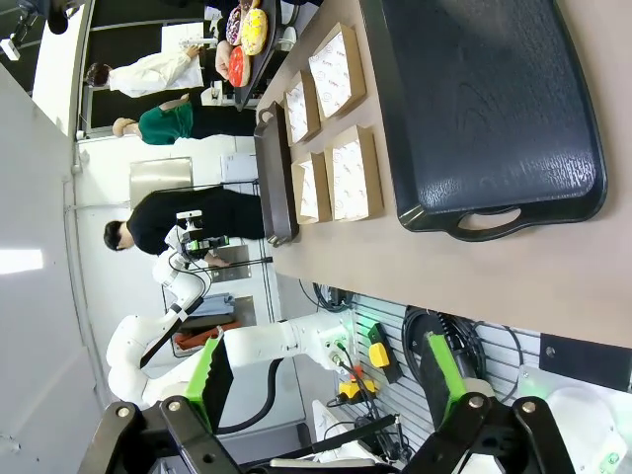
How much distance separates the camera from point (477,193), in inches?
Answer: 14.1 inches
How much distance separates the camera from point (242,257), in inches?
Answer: 165.3 inches
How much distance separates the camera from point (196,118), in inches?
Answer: 103.4 inches
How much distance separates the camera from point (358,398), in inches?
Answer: 36.9 inches
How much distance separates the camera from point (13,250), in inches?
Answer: 76.4 inches
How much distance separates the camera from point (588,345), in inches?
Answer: 13.7 inches
